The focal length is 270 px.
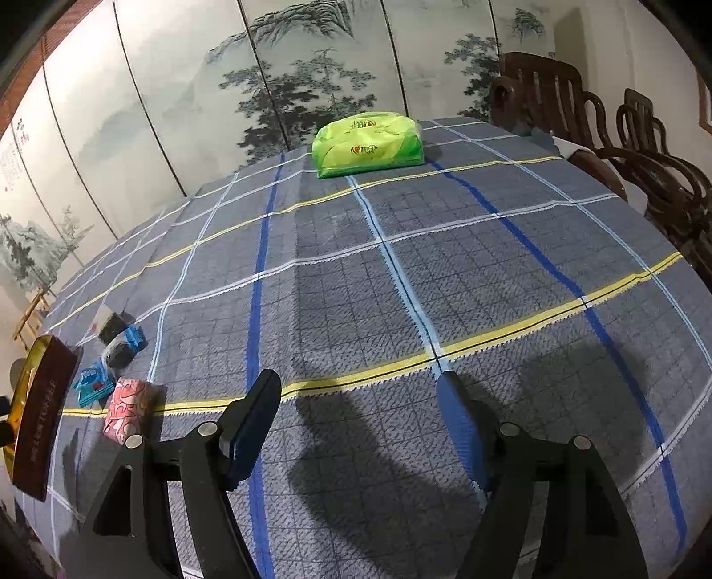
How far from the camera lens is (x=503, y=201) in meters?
0.216

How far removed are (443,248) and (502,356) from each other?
93 millimetres

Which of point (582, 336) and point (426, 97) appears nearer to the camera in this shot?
point (582, 336)

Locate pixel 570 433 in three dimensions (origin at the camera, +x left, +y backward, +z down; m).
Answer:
(-0.100, -0.088, 0.061)

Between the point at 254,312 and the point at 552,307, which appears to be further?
the point at 254,312

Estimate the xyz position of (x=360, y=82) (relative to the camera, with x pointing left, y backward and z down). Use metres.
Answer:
(-0.012, -0.783, -0.818)

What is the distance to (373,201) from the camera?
0.838 ft

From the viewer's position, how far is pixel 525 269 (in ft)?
0.520

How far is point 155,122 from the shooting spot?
676 millimetres

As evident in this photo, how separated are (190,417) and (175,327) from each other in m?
0.095

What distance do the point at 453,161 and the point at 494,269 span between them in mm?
203

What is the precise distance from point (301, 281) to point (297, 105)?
36.83 inches

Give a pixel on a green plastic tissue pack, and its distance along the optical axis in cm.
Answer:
(367, 145), 28.5 cm

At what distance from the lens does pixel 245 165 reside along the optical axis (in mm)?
920

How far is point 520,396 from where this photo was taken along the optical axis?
109 mm

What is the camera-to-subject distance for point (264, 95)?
0.732 meters

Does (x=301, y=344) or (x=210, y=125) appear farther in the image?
(x=210, y=125)

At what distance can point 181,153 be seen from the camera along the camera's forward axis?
808 millimetres
